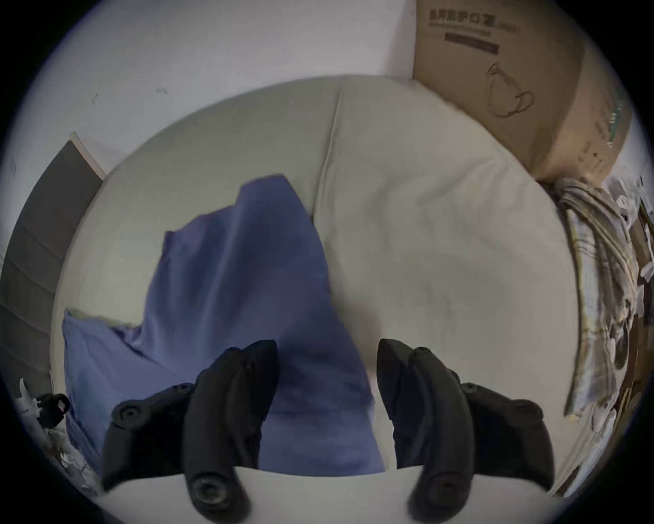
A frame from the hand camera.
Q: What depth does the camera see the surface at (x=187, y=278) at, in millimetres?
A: 146
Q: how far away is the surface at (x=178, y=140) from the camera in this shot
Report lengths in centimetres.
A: 32.2
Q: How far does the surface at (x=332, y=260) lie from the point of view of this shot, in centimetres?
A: 14.3
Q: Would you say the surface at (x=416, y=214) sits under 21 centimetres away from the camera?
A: yep
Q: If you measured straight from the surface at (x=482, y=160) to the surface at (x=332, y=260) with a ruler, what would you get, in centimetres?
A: 27.5
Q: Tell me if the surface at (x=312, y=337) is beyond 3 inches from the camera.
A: yep
